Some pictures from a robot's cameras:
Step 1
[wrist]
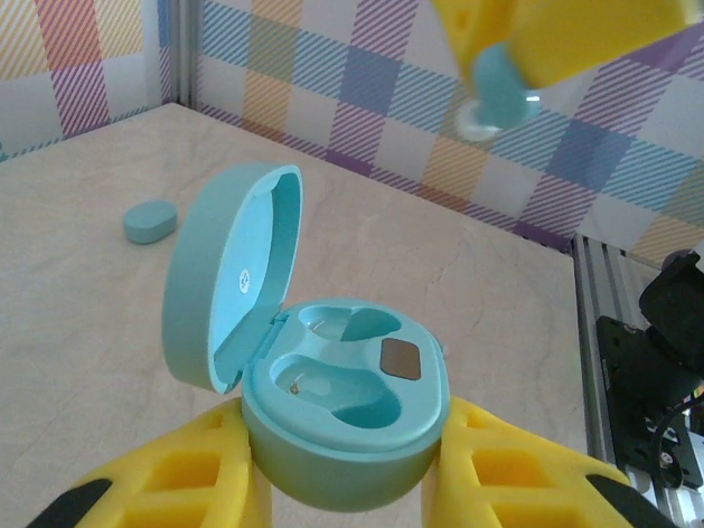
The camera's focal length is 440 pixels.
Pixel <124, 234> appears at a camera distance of 47 cm.
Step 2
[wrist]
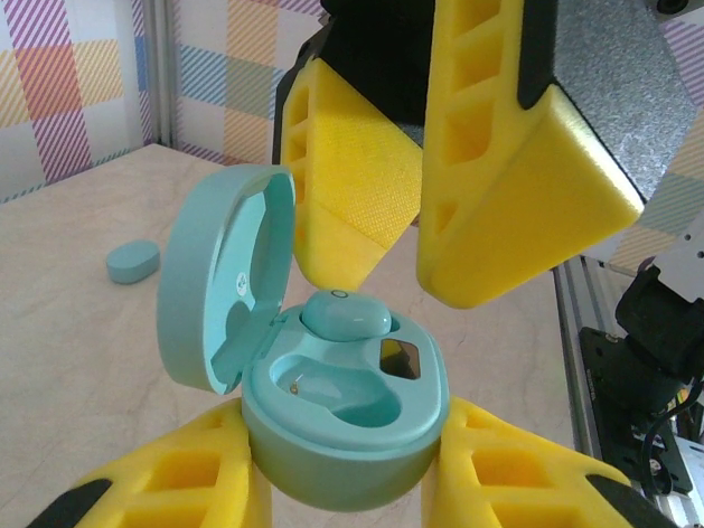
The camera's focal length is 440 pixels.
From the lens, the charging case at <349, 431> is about 7 cm away.
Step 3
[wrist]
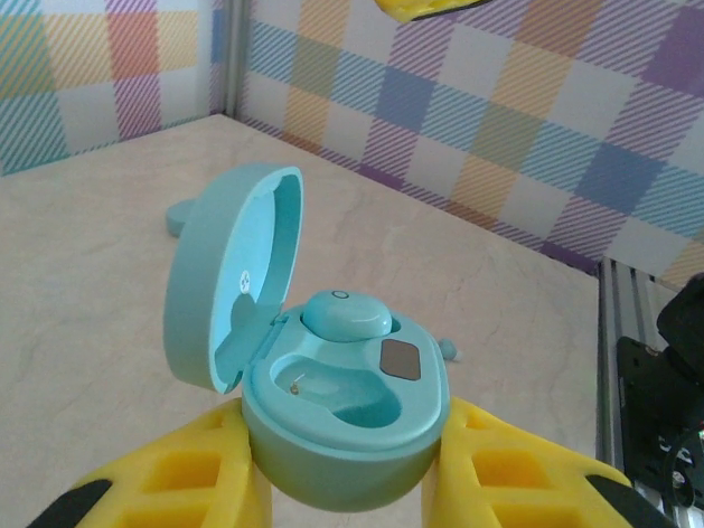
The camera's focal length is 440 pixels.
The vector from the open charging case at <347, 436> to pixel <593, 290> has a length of 65 cm.
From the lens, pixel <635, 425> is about 42 cm away.
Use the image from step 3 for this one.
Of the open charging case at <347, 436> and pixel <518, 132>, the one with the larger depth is pixel <518, 132>.
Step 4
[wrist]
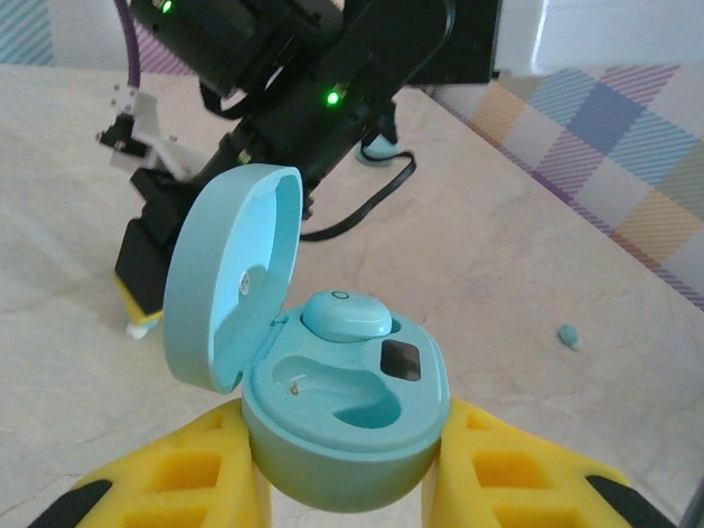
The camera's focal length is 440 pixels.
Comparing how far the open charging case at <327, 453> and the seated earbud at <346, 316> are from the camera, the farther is the seated earbud.
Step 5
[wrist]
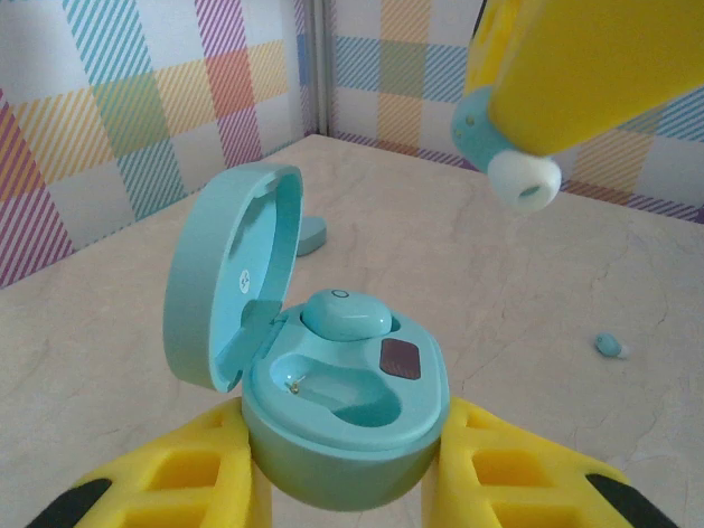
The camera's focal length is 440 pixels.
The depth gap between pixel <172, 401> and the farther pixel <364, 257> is 16 cm.
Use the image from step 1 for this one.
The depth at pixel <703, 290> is 37 cm.
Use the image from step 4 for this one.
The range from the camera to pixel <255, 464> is 7 cm.
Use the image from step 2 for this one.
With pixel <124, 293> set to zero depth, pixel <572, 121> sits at -39 cm.
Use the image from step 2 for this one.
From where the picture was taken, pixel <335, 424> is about 7 cm away.
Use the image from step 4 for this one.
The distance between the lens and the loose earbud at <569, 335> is 45 cm.
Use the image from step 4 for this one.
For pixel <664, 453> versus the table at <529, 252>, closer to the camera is pixel <664, 453>.
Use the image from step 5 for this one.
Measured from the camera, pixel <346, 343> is 10 cm away.
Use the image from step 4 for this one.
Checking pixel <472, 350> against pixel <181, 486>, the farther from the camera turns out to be pixel <472, 350>.
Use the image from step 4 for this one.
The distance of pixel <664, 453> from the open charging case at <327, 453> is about 45 cm.
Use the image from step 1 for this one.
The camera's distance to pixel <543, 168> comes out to 68 cm.
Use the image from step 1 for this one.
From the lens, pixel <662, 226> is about 67 cm away.
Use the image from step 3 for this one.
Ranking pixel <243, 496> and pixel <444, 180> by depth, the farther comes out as pixel <444, 180>.
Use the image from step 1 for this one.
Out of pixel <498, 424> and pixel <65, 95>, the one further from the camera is pixel <65, 95>.
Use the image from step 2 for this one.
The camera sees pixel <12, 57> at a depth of 53 cm.
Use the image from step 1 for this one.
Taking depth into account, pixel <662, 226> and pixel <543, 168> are 20 cm apart.
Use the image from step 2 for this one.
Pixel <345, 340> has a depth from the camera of 10 cm.
